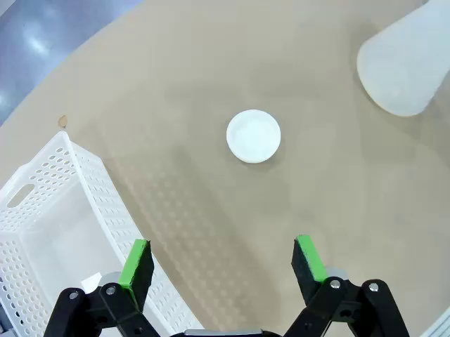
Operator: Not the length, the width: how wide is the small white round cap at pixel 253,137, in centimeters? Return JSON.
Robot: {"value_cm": 5}
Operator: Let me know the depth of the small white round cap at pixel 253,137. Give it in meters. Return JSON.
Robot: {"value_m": 0.25}
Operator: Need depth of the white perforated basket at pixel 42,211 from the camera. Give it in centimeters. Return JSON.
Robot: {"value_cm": 27}
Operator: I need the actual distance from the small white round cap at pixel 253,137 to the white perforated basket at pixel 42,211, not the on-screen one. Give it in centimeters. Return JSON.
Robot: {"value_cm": 28}
